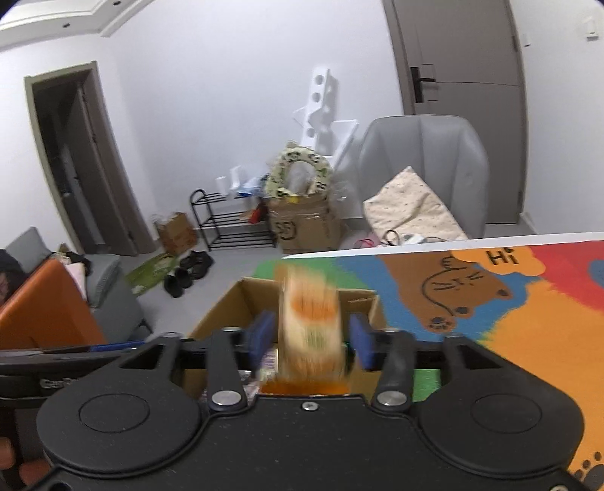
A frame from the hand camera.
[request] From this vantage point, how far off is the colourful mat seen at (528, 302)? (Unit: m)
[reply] 0.30
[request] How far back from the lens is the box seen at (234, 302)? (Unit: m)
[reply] 0.29
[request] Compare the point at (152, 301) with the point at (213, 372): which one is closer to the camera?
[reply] point at (213, 372)
